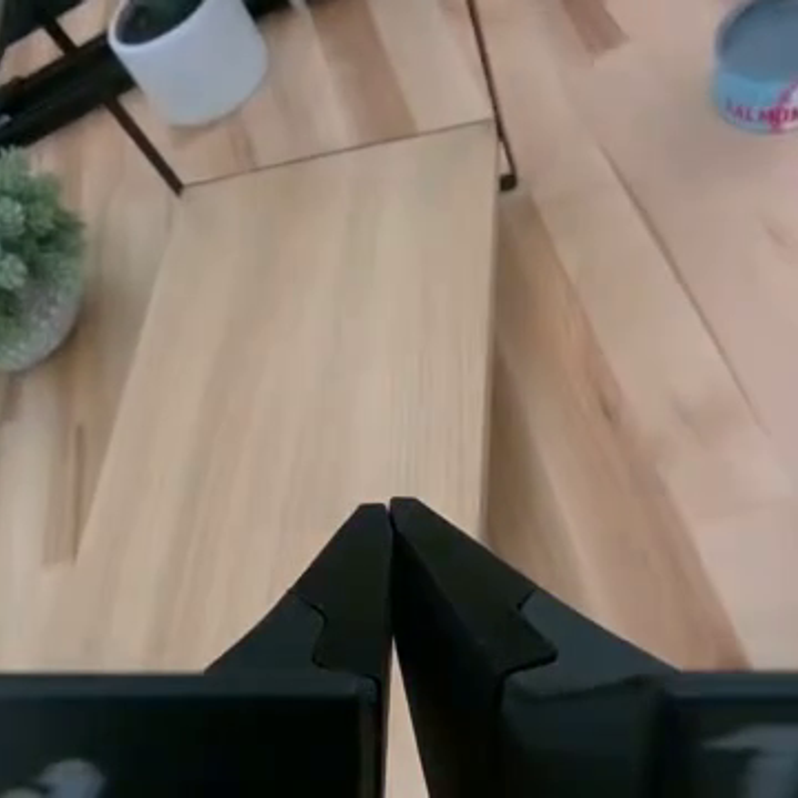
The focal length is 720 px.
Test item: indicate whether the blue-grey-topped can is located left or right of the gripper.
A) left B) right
B) right
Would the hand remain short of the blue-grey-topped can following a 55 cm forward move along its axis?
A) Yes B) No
B) No
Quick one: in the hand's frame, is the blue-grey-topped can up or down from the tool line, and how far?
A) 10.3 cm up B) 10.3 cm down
A) 10.3 cm up
